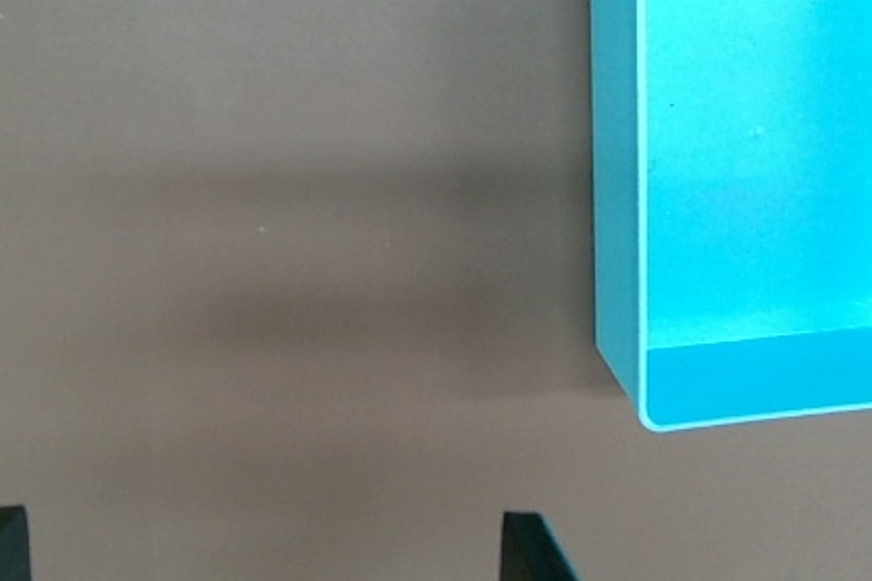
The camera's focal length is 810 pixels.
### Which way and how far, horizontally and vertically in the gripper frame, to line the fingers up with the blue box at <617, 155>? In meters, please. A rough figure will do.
0.19 m right / 0.07 m up

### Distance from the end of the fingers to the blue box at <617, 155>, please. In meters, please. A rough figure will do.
Roughly 0.40 m

